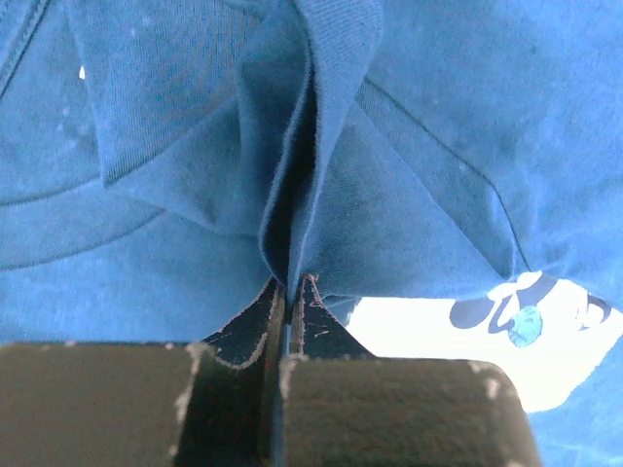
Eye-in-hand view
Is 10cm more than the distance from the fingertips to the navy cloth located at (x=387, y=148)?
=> Yes
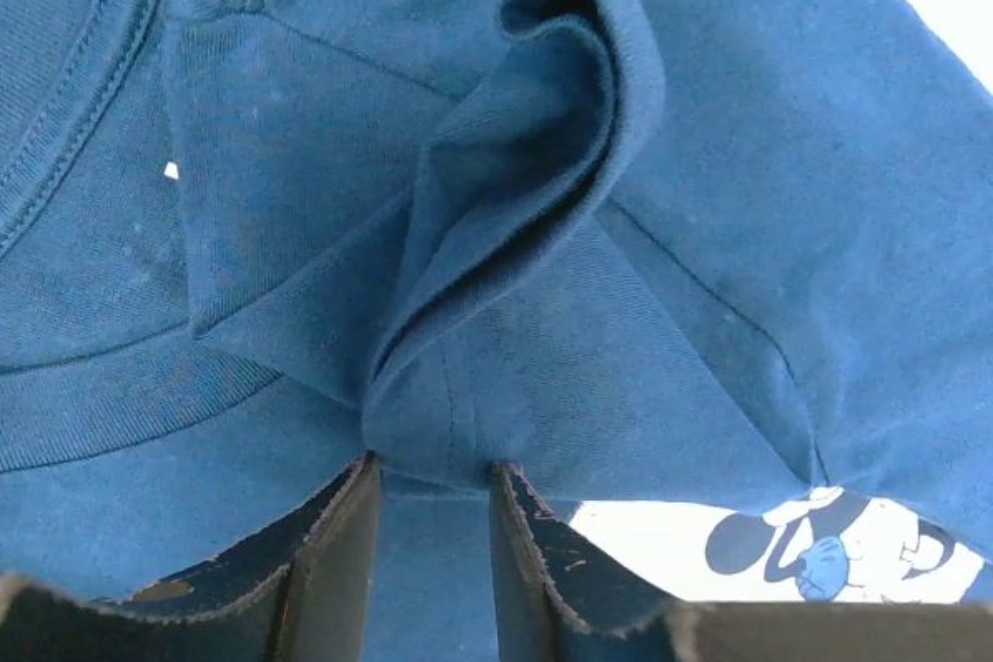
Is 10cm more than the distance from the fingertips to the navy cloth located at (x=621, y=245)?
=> Yes
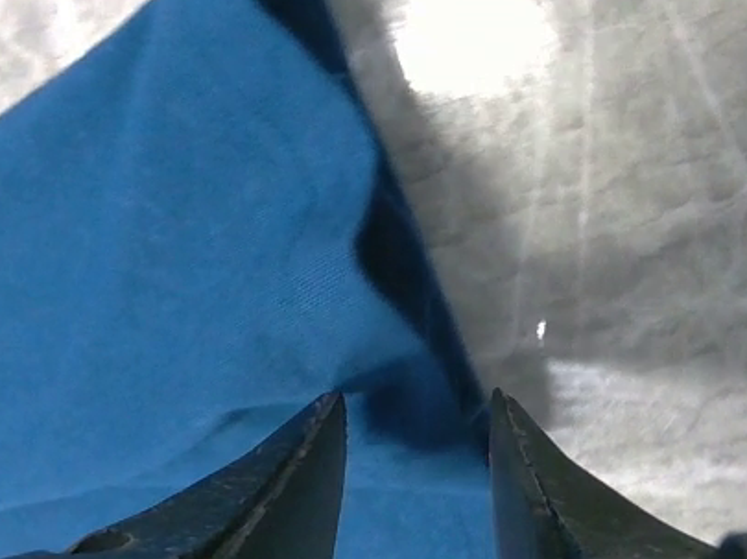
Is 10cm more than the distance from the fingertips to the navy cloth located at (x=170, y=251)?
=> Yes
